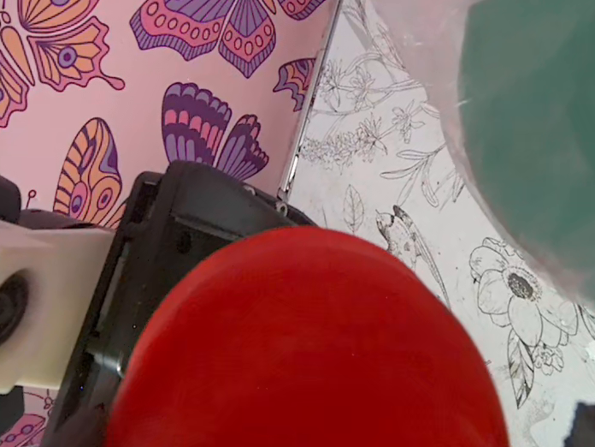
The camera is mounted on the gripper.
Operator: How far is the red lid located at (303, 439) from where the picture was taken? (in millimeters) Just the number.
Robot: 91
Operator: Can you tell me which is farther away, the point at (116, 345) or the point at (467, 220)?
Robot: point at (467, 220)
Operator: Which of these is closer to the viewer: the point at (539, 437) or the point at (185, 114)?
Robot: point at (539, 437)
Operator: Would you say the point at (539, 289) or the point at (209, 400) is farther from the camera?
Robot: point at (539, 289)
